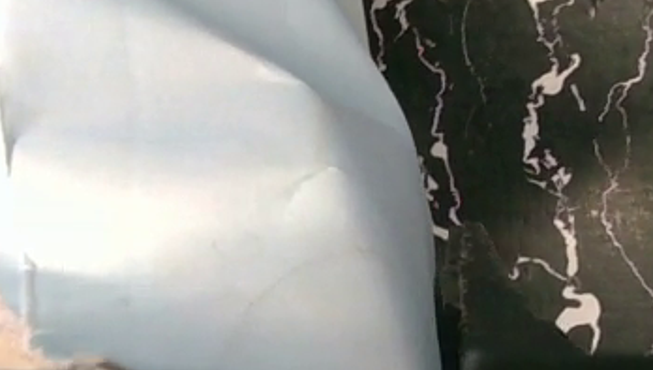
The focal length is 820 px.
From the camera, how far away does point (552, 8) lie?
1.024 ft

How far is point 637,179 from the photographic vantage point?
0.314 metres

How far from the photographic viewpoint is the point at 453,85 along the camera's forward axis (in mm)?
337

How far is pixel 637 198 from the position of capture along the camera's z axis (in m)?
0.316

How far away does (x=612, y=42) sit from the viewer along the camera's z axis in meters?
0.305

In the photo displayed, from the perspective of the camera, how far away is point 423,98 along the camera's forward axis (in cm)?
34.4

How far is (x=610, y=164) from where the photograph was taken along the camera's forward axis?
317 mm

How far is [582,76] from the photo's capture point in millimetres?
313
